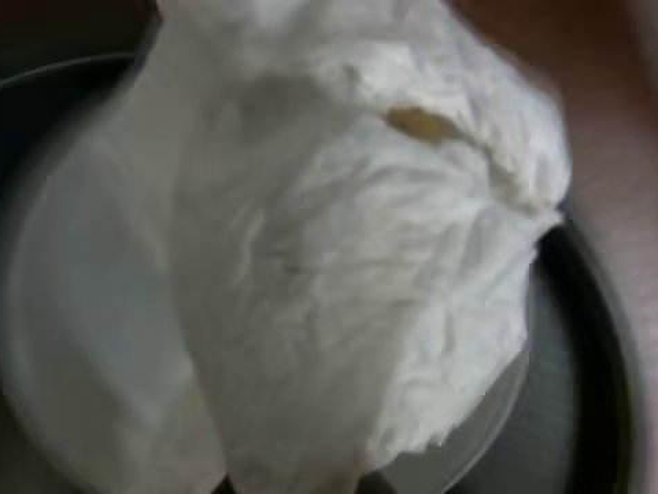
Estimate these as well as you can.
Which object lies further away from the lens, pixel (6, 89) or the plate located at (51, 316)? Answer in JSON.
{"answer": "plate located at (51, 316)"}
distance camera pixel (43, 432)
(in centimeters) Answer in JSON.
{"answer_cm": 18.2}
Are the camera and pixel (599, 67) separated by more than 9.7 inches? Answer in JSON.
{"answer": false}
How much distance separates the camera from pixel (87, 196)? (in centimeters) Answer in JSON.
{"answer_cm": 15.7}
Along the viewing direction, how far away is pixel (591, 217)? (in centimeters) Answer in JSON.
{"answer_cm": 17.4}
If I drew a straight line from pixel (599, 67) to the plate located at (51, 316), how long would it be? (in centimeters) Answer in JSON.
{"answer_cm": 22.4}
